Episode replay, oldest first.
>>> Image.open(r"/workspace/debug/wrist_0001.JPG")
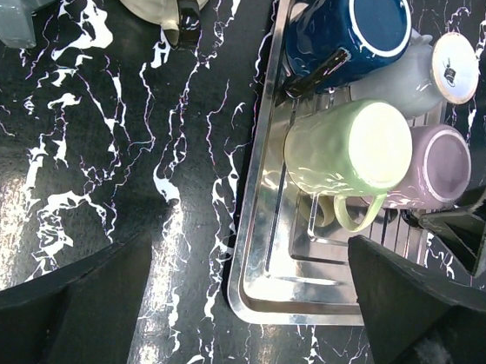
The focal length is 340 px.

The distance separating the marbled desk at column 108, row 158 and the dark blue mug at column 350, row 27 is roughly 0.222 m.
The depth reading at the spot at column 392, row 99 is 0.342 m.
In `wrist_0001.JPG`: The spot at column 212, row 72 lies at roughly 0.314 m from the camera.
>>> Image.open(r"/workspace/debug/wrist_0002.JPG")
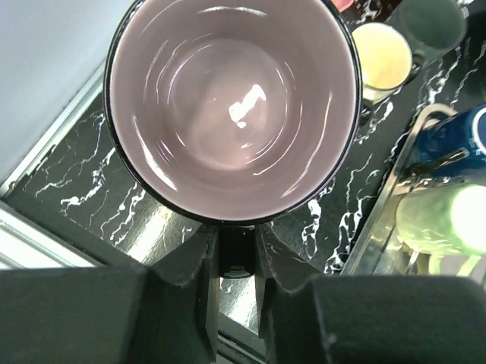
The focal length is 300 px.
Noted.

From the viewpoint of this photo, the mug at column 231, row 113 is 0.139 m away.
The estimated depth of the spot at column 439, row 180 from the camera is 0.423 m.
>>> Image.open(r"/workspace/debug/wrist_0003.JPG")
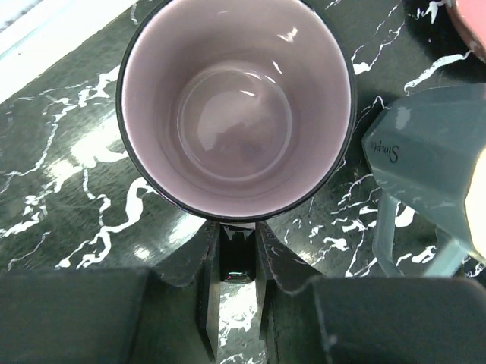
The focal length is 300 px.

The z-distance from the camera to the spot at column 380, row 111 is 0.219 m.
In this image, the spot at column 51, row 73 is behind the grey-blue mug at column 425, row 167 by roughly 0.045 m.
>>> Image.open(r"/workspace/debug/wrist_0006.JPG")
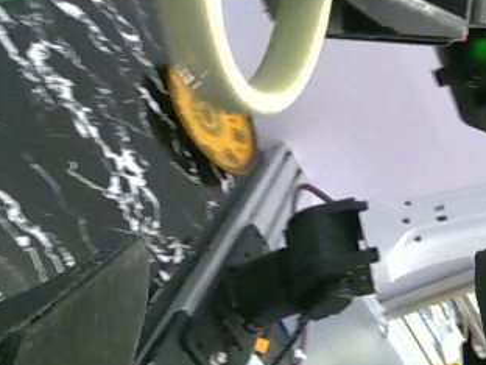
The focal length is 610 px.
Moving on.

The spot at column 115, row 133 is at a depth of 0.549 m.
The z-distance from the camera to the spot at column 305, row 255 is 0.510 m.
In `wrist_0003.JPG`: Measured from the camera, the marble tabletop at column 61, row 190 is 0.208 m away.
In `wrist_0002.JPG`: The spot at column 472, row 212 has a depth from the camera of 0.322 m.
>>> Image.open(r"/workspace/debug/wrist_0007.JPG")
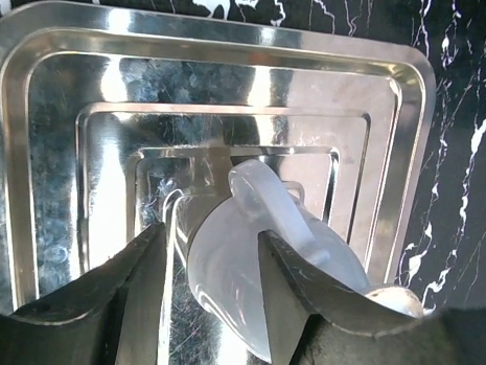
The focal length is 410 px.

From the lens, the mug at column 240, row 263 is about 0.197 m away.
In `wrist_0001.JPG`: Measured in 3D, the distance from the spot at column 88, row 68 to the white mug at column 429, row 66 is 0.293 m.
